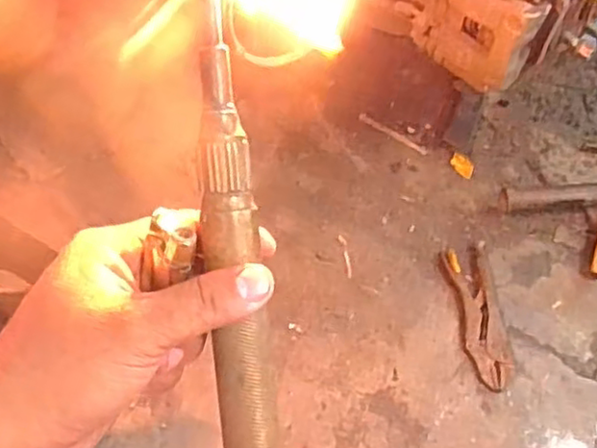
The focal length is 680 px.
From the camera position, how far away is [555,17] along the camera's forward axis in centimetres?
68.9

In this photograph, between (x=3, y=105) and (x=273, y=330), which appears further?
(x=3, y=105)

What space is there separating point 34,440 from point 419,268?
0.725 meters

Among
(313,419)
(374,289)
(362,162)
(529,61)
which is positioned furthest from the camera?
(362,162)

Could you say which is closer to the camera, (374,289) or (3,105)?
(374,289)

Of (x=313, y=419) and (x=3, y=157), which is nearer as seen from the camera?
(x=313, y=419)

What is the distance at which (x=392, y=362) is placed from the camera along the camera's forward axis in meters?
0.872

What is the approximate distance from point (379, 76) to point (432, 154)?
158mm

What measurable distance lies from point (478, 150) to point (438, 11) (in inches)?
14.40

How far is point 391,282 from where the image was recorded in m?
0.937

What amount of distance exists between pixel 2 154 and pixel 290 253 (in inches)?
17.40

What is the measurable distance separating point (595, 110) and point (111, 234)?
3.137 ft

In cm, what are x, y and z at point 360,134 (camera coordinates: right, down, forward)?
(9.6, -14.0, 106.0)

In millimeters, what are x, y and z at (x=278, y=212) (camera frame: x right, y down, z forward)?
(-29, -16, 978)

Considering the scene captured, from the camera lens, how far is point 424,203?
1.009 meters

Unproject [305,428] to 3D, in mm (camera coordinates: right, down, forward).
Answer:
(8, 248, 830)

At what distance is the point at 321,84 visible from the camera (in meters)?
1.102

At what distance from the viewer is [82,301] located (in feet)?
0.946

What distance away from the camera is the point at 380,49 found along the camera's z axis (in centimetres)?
111.1

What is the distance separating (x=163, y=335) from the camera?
11.44 inches

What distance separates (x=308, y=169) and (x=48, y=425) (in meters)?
0.773

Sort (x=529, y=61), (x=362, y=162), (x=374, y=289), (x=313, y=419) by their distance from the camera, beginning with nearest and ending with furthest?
1. (x=529, y=61)
2. (x=313, y=419)
3. (x=374, y=289)
4. (x=362, y=162)

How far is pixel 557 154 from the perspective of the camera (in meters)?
1.050
